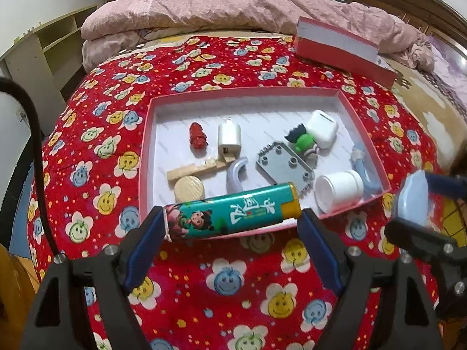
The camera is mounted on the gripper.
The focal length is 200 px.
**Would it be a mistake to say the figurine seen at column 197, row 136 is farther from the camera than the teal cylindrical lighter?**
No.

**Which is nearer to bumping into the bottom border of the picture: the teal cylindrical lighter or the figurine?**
The teal cylindrical lighter.

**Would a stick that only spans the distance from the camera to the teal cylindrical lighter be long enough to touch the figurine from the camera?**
No.

